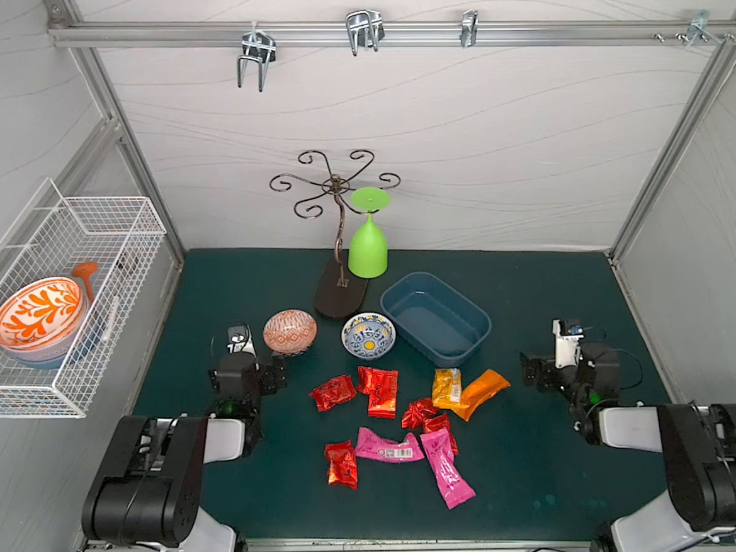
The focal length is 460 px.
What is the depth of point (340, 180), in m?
0.918
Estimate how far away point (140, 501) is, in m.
0.453
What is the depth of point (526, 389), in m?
0.912
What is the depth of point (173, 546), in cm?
47.3
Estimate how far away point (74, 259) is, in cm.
78.6
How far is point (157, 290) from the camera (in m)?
1.193
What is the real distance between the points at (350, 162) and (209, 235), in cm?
48.4
